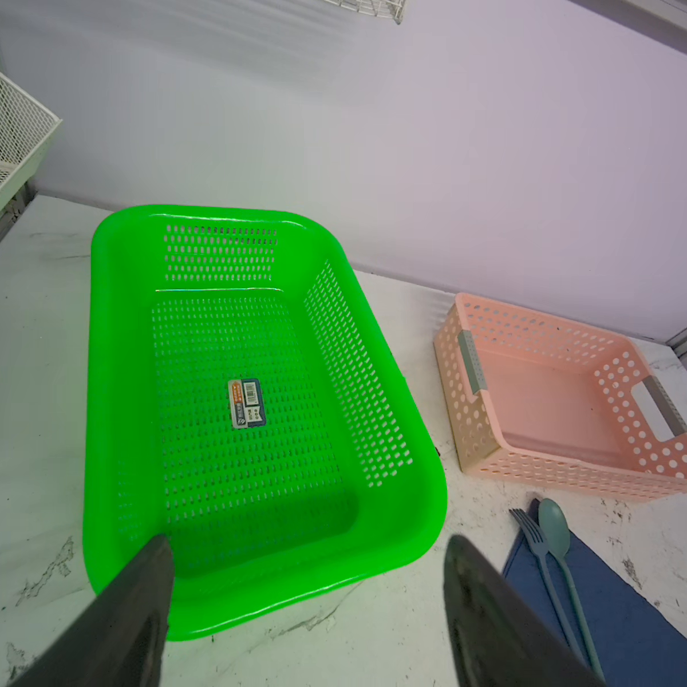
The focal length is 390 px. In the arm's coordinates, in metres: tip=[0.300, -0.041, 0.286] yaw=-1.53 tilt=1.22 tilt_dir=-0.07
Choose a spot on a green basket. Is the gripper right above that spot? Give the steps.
Green basket: at (297, 504)
Going straight down, the gripper lands at: (207, 666)
Error right in the image ~ 0.065 m
Error up in the image ~ 0.112 m
Image right, in the arm's axes = (cos(yaw), sin(yaw)) = (cos(-1.53), sin(-1.53)) = (0.041, -0.999)
Image up, in the arm's axes = (-sin(yaw), cos(yaw)) = (0.999, 0.041)
Move = error right * image right + error up * image up = 0.065 * (0.041, -0.999) + 0.112 * (0.999, 0.041) = (0.115, -0.060) m
Target = tip + move = (0.300, -0.041) + (0.115, -0.060) = (0.415, -0.101) m
Distance to move = sqrt(0.115**2 + (-0.060)**2) = 0.130 m
Lined up (within 0.02 m)? 0.130 >= 0.02, so no
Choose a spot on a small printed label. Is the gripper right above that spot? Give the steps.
Small printed label: at (244, 390)
Going straight down, the gripper lands at: (207, 666)
Error right in the image ~ 0.001 m
Error up in the image ~ 0.220 m
Image right, in the arm's axes = (cos(yaw), sin(yaw)) = (cos(-1.53), sin(-1.53)) = (0.041, -0.999)
Image up, in the arm's axes = (-sin(yaw), cos(yaw)) = (0.999, 0.041)
Move = error right * image right + error up * image up = 0.001 * (0.041, -0.999) + 0.220 * (0.999, 0.041) = (0.220, 0.008) m
Target = tip + move = (0.300, -0.041) + (0.220, 0.008) = (0.520, -0.033) m
Distance to move = sqrt(0.220**2 + 0.008**2) = 0.220 m
Lined up (within 0.02 m)? 0.220 >= 0.02, so no
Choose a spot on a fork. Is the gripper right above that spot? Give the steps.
Fork: at (534, 535)
Going straight down, the gripper lands at: (207, 666)
Error right in the image ~ 0.319 m
Error up in the image ~ 0.101 m
Image right, in the arm's axes = (cos(yaw), sin(yaw)) = (cos(-1.53), sin(-1.53)) = (0.041, -0.999)
Image up, in the arm's axes = (-sin(yaw), cos(yaw)) = (0.999, 0.041)
Move = error right * image right + error up * image up = 0.319 * (0.041, -0.999) + 0.101 * (0.999, 0.041) = (0.114, -0.315) m
Target = tip + move = (0.300, -0.041) + (0.114, -0.315) = (0.414, -0.356) m
Distance to move = sqrt(0.114**2 + (-0.315)**2) = 0.335 m
Lined up (within 0.02 m)? 0.335 >= 0.02, so no
